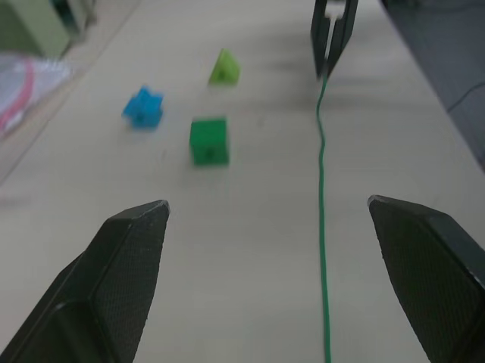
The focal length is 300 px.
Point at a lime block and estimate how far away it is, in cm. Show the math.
Pixel: (225, 68)
Opposite edges: (214, 65), (238, 75)
Size in the image = sqrt((238 - 214)^2 + (75 - 65)^2) = 26 px
True size: about 2.7 cm
Depth = focal length * true size / size in the image = 300 * 2.7 / 26 = 31.2 cm
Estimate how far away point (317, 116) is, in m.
0.267
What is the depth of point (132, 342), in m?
0.069
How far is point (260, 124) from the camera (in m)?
0.270
